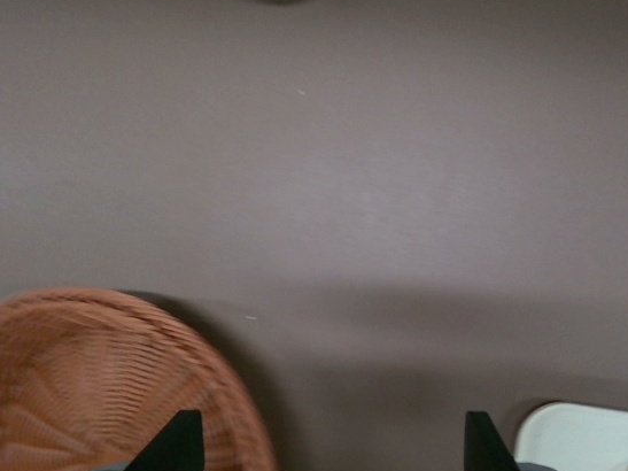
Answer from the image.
Depth to the round reddish-brown woven wicker basket at (80, 393), please. I need it in cm. A rough figure will do. Return JSON. -> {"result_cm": 37}
does the gripper need to shift right to line up with the round reddish-brown woven wicker basket at (80, 393)
Return JSON. -> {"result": false}
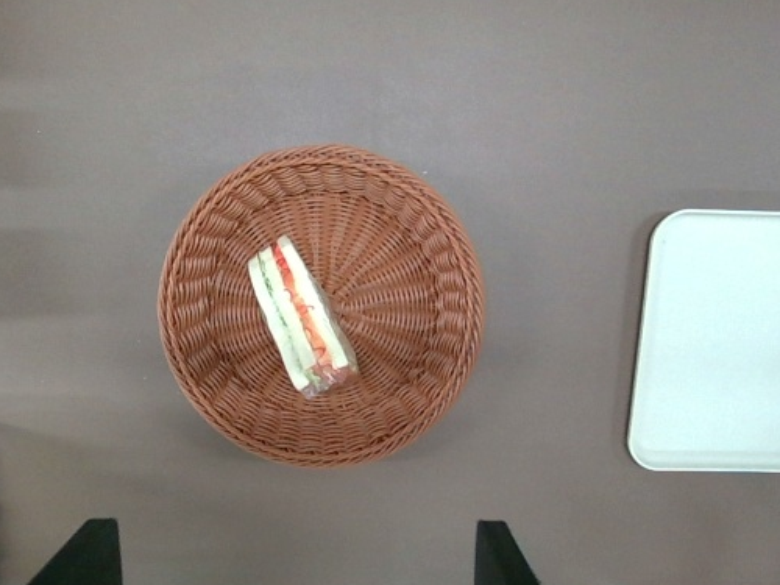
Depth to the round reddish-brown wicker basket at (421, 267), please. I need it in cm. A rough figure will do. Return JSON. -> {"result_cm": 58}
does the gripper need to shift right to line up with the round reddish-brown wicker basket
Return JSON. -> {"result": true}
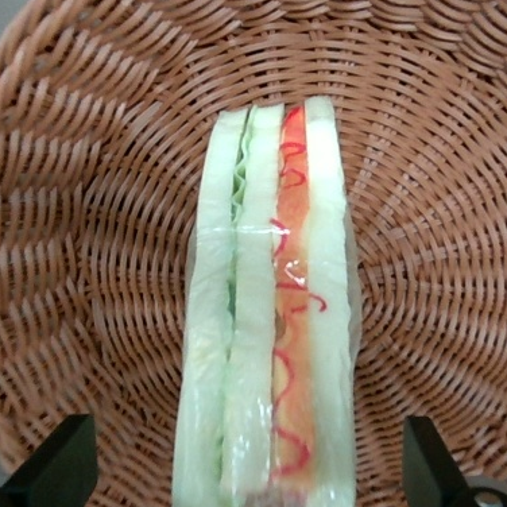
Depth to the basket at (503, 196), please. I need it in cm. A rough figure will do. Return JSON. -> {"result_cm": 23}
does the gripper need to shift right to line up with the basket at (503, 196)
Return JSON. -> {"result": true}
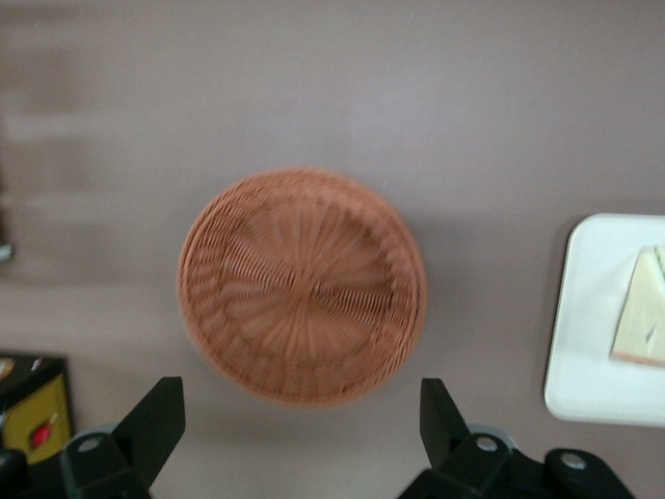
Depth to the basket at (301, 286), please. I need it in cm. A rough figure will do. Return JSON. -> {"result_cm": 51}
does the gripper need to shift right to line up with the basket
Return JSON. -> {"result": false}
